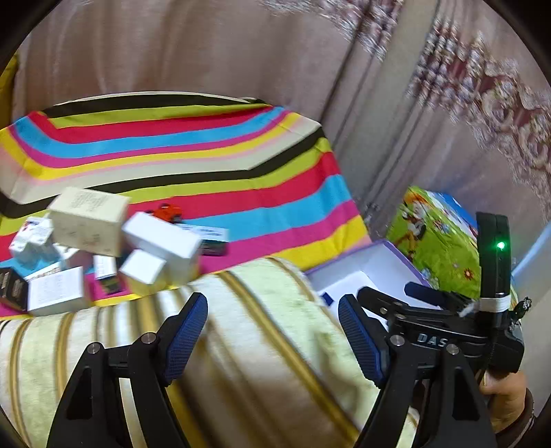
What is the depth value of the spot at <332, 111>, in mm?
616

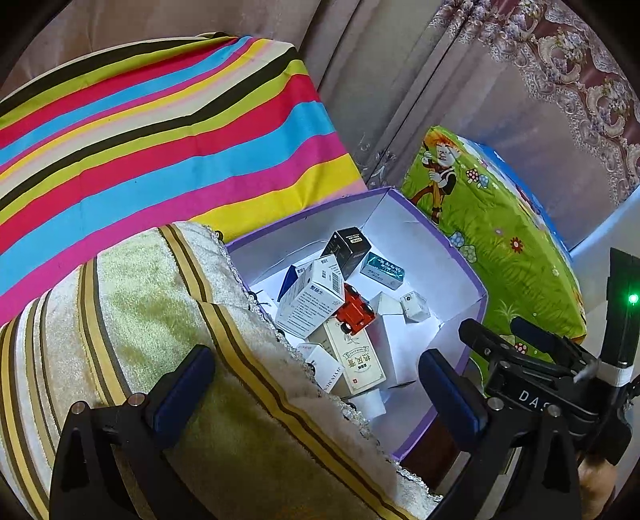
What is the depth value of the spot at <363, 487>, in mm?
78

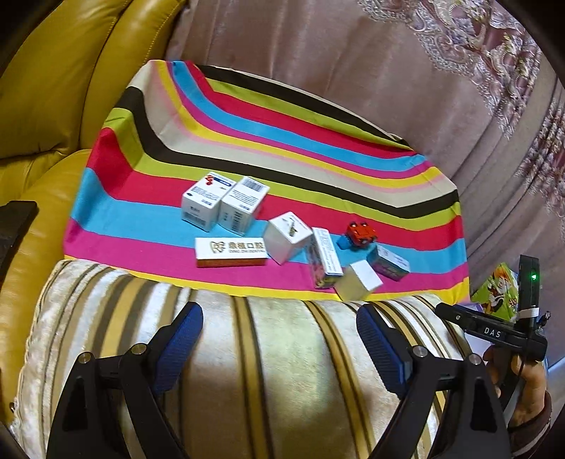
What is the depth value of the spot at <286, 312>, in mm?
166

